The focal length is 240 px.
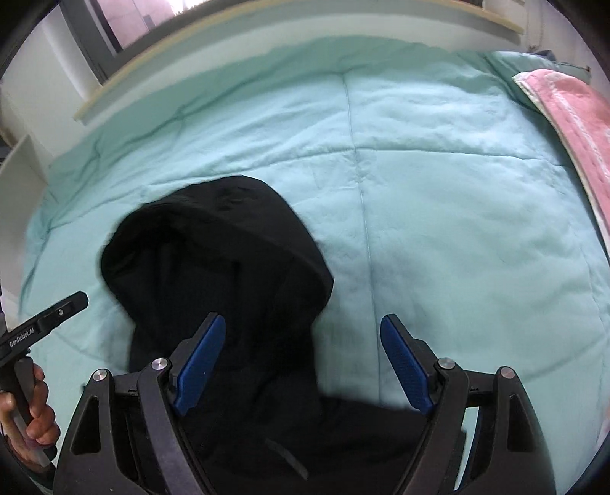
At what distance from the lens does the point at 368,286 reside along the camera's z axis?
0.787 feet

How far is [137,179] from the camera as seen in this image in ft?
1.309

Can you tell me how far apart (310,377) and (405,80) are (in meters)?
0.542

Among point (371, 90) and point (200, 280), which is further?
point (371, 90)

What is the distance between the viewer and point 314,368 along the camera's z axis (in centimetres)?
20.2

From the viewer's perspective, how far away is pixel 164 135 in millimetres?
444

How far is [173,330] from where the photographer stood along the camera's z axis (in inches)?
8.55

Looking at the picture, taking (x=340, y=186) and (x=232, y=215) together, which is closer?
(x=232, y=215)

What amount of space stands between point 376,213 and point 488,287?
0.162m

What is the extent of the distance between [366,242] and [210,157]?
12.12 inches

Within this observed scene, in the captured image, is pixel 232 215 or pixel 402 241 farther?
pixel 402 241

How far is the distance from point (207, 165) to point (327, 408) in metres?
0.394

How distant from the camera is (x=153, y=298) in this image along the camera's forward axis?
225 mm

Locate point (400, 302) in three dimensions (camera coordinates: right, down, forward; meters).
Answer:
(0.099, 0.049, 0.225)

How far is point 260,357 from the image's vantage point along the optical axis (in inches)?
7.40

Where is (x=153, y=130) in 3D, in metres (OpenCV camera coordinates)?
(-0.392, -0.321, 0.454)

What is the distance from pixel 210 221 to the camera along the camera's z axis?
0.606 feet

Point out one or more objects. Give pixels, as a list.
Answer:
- pink pillow (572, 114)
